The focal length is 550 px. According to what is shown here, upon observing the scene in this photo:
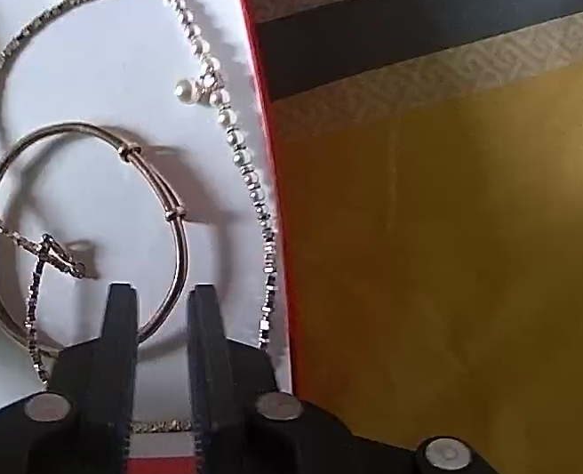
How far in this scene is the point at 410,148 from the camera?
14.4 cm

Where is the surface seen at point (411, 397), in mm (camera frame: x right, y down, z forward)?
(33, 43, 140)

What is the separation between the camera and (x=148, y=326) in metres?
0.146

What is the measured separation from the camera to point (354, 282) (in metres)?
0.143

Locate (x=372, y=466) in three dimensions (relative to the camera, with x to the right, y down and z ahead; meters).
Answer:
(0.014, 0.036, 0.080)

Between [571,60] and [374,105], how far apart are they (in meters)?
0.062

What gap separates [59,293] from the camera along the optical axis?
0.491ft

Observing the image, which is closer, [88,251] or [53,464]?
[53,464]

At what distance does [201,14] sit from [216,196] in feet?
0.179

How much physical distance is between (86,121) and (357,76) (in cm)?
8.1

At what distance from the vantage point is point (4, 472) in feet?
0.200

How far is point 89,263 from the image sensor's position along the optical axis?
0.490 ft

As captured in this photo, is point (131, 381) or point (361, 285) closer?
point (131, 381)

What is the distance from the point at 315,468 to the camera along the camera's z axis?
0.238ft

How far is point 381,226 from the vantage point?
14.4 centimetres

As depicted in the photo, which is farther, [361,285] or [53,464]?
[361,285]

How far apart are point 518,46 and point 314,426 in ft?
0.386

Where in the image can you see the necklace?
(242, 140)
